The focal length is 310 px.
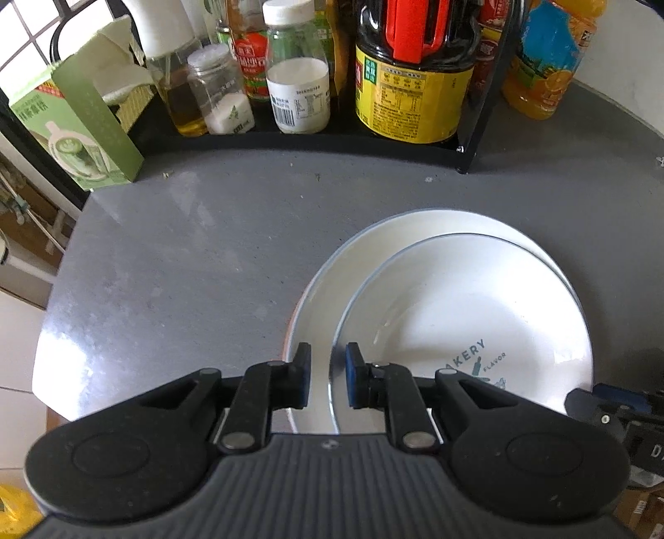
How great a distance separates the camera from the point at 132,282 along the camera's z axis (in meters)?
0.241

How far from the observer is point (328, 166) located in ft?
0.898

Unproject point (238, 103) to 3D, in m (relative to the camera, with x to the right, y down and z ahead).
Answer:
(-0.087, -0.165, 0.251)

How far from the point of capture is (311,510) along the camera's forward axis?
42 millimetres

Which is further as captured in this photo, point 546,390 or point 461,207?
point 461,207

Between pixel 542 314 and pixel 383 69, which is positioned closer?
pixel 542 314

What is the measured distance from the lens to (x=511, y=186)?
0.262m

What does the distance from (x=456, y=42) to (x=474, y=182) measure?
13.7 cm

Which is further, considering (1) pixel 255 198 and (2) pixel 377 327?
(1) pixel 255 198

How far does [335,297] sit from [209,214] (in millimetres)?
157

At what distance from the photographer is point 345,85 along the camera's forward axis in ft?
0.826

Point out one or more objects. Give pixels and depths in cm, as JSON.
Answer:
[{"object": "smaller plate", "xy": [456, 314], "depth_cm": 18.6}, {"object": "larger plate", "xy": [332, 290], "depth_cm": 17.6}, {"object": "grey tabletop", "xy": [186, 248], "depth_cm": 25.0}]

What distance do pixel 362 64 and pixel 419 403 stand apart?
9.38 inches

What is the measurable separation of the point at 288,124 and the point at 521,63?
0.948ft

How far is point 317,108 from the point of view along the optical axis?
25.0cm

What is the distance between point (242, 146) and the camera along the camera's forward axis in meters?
0.284

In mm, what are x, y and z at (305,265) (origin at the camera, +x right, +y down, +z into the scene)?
(-19, -9, 239)

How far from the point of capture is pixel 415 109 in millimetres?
211
